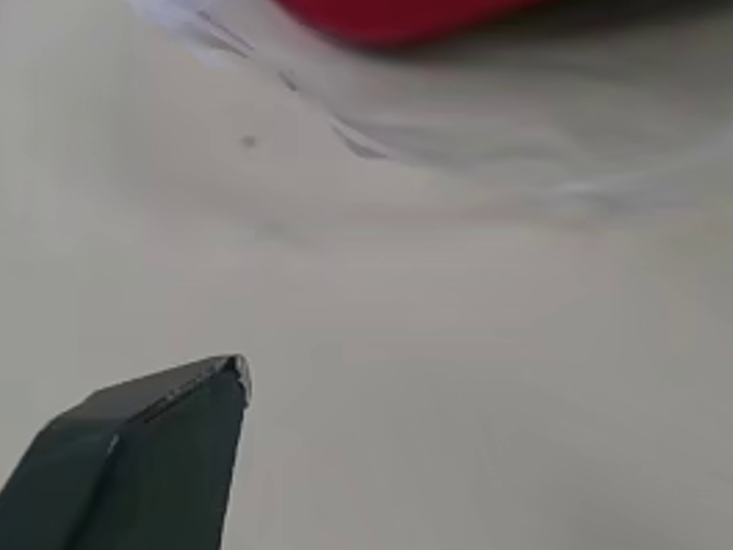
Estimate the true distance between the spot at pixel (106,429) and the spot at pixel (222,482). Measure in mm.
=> About 19mm.
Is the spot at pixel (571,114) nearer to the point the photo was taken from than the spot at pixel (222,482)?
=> No.
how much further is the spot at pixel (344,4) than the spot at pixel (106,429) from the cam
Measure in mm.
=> About 191mm.
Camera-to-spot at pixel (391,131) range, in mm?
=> About 258mm.
